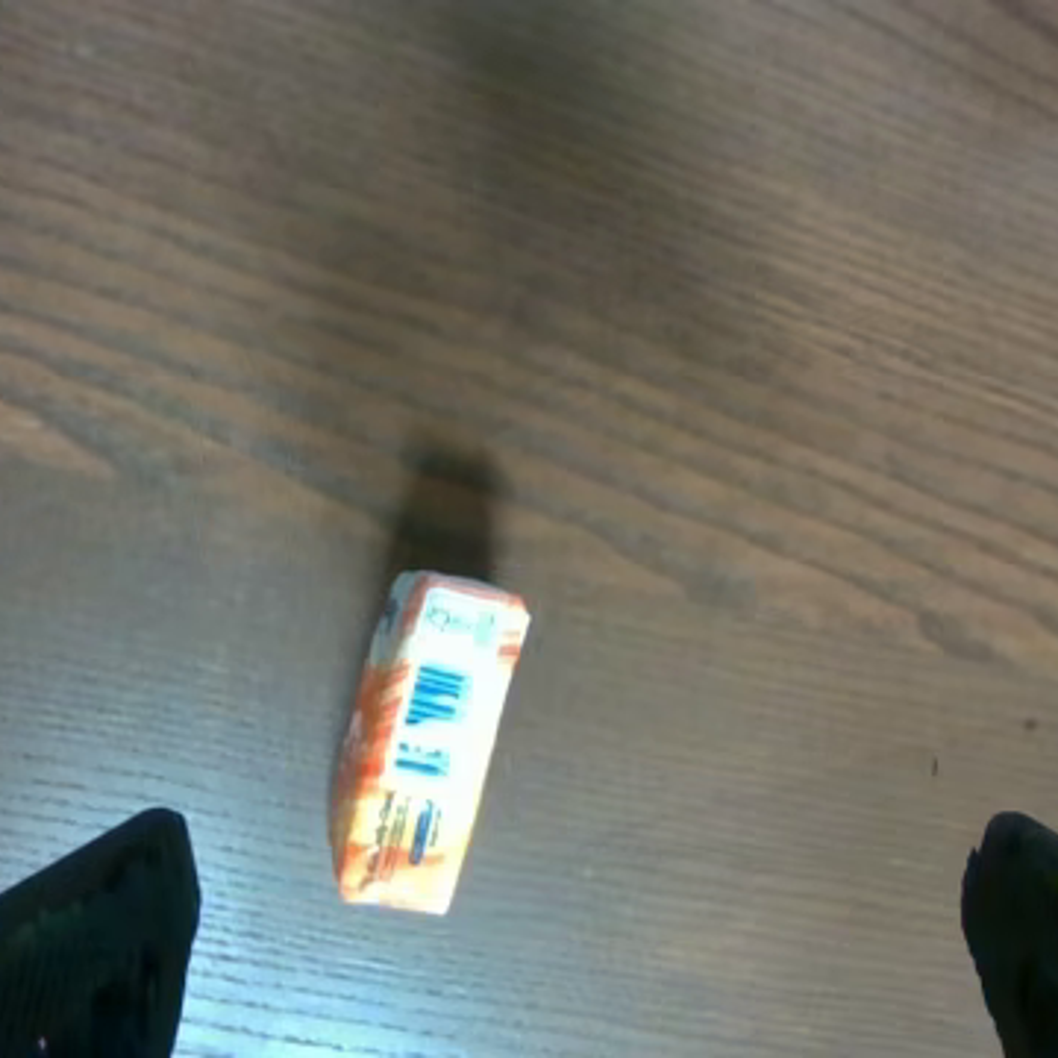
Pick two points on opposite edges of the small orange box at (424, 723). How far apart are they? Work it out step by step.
Actual size ~ 7.4 cm
Opposite edges: (376, 903), (463, 579)
Size in pixels = sqrt((463 - 376)**2 + (903 - 579)**2) = 335 px
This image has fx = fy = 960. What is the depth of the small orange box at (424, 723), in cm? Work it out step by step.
Depth = focal length * actual size / size in pixels = 960 * 7.4 / 335 = 21.2 cm
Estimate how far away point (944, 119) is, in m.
0.32
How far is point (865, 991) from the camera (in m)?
0.30
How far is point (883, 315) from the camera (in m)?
0.31
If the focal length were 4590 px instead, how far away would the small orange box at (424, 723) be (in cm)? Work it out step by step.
Depth = focal length * actual size / size in pixels = 4590 * 7.4 / 335 = 101.4 cm
